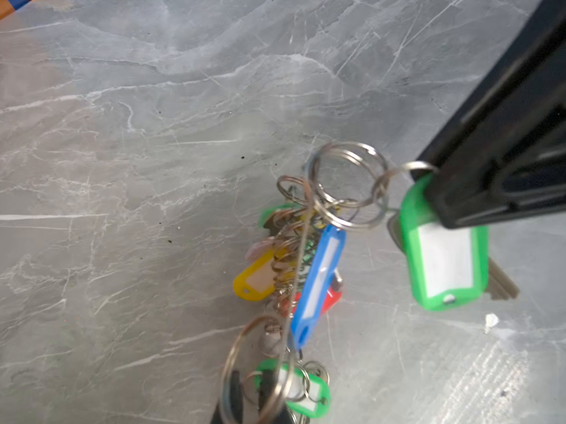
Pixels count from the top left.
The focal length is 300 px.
If a robot misplaced the blue tag @ x=331, y=244 onto the green tag @ x=448, y=255's location, which direction in the image fixes it, right or left?
left
From the camera's point of view, which way should the gripper move to reach the green tag @ x=448, y=255, left or right?
right
